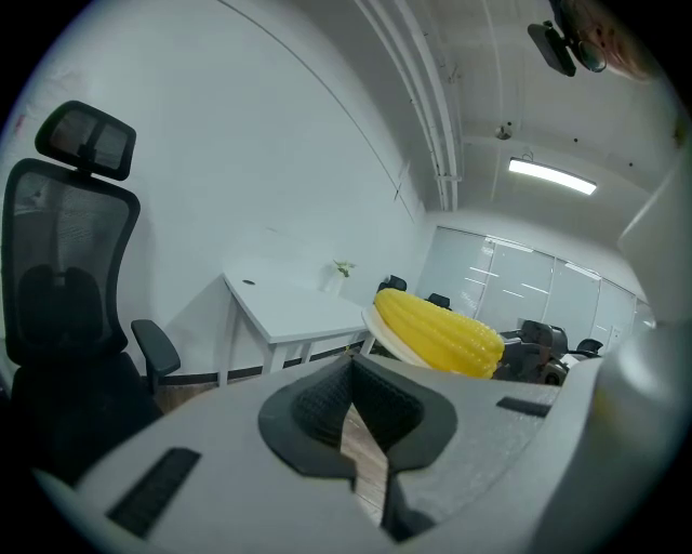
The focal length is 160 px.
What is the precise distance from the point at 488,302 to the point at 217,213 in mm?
3707

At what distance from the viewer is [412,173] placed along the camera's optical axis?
224.1 centimetres

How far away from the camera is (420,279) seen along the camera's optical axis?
3.156 meters

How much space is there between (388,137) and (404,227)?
1356mm

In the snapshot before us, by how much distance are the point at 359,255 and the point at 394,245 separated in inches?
34.05

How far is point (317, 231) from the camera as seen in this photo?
1.242 meters

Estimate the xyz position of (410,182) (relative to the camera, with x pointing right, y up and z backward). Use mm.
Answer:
(987, 1474, -2268)

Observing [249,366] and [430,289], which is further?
[430,289]

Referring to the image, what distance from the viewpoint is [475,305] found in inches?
98.91

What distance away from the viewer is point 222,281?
0.803 m

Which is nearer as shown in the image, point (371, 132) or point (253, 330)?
point (253, 330)

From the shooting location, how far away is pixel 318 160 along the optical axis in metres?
1.038

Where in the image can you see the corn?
(438,330)

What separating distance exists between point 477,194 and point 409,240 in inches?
73.54

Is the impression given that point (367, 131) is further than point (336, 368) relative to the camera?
Yes

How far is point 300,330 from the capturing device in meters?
0.519

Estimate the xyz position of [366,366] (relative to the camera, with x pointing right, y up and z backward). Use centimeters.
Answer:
(1.1, -5.4, -9.0)

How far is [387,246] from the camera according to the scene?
2.214 meters
